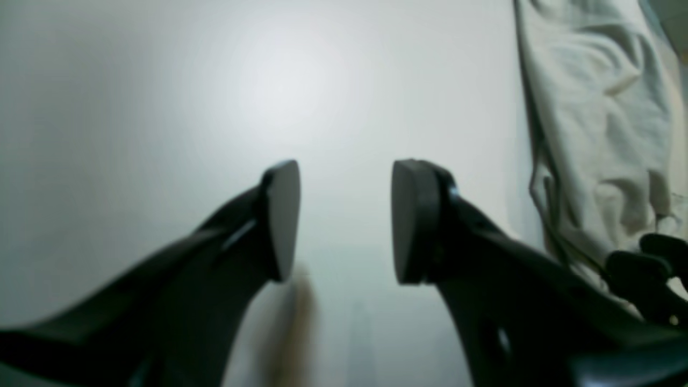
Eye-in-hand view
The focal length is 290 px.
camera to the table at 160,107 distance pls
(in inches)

6.2

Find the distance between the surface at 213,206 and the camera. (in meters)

0.162

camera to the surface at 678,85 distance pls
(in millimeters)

490

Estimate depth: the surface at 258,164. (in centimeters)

17.5

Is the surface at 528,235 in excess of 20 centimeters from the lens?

Yes.

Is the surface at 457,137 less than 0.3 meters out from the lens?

Yes.

